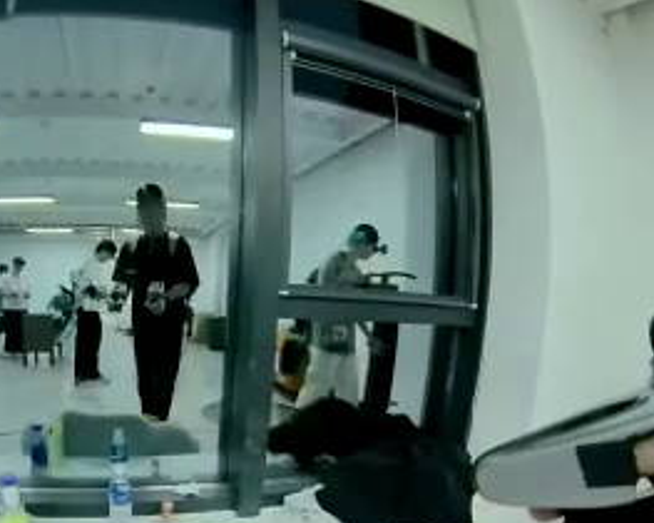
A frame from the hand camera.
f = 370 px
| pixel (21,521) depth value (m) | 0.5 |
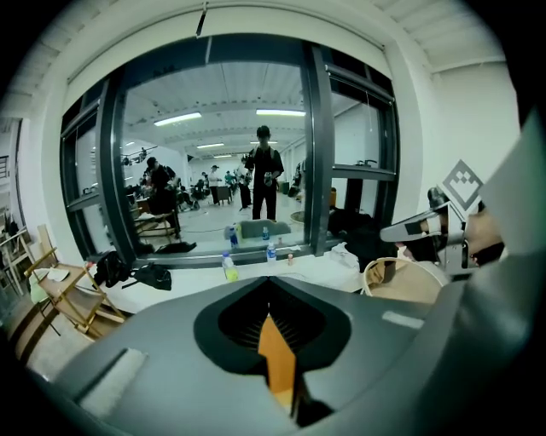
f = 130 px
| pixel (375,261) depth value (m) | 0.8 |
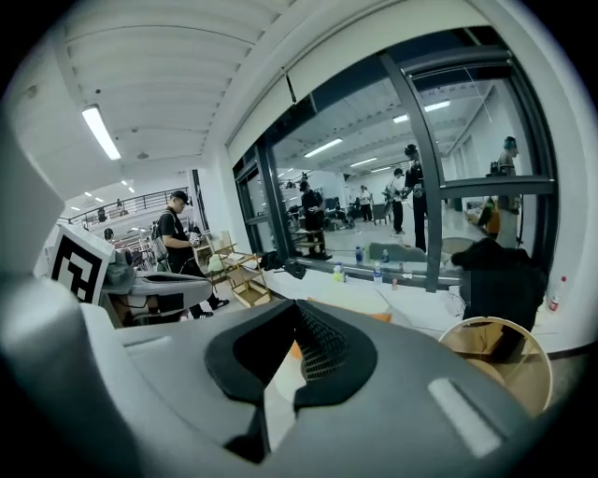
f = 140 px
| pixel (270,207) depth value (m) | 1.8 |
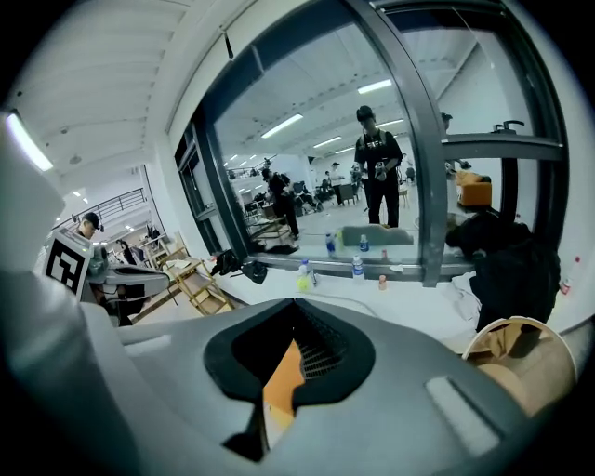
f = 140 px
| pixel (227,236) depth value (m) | 1.4 |
